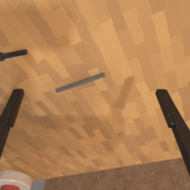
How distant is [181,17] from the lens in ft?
0.511

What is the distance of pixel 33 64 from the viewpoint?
19.0 centimetres

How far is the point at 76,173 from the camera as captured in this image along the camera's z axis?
1.366 feet

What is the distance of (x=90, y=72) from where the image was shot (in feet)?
0.657

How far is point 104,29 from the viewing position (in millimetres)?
162

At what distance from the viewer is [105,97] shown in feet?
0.765

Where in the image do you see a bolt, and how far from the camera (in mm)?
[10, 54], 172 mm

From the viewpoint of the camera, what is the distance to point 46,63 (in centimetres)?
18.9

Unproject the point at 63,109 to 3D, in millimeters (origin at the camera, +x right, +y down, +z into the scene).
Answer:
(-44, 20, 250)

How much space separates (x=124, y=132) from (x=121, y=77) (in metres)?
0.117

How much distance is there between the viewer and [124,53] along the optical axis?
0.601 feet

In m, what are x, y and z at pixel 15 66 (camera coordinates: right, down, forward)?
(-0.090, -0.033, 0.191)
